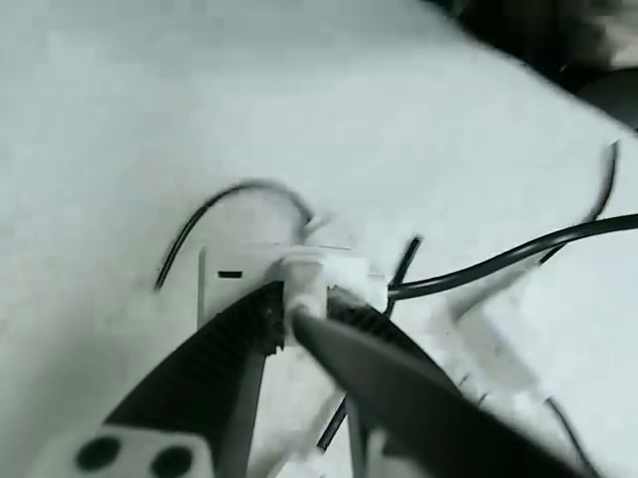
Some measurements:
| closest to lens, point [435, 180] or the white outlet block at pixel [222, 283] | the white outlet block at pixel [222, 283] |
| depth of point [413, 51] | 34 cm |
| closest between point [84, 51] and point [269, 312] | point [269, 312] |
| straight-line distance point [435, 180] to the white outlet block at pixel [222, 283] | 20 cm |
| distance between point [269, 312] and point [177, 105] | 23 cm |
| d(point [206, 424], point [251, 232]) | 19 cm |
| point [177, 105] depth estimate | 31 cm |
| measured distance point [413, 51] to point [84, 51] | 24 cm |
